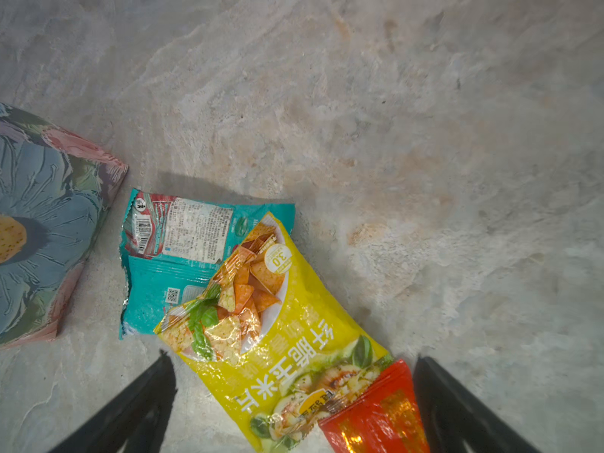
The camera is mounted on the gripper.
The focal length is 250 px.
A bar sliding in from the left side of the image would reach which one last, the yellow snack packet at (283, 357) or the teal packet at (180, 234)?
A. the teal packet
B. the yellow snack packet
-> B.
If the image is covered over from the top downward, is the red-orange packet at (379, 425) hidden before the yellow snack packet at (283, 357)?
A. yes
B. no
-> B.
Suppose a bug flipped the camera feed horizontally. Would the red-orange packet at (379, 425) then show up to the right or left of the yellow snack packet at (283, 357)?
A. left
B. right
-> A.
Suppose the teal packet at (180, 234) got nudged directly away from the red-orange packet at (379, 425). Would it move to the left or right in the image?
A. right
B. left
-> B.
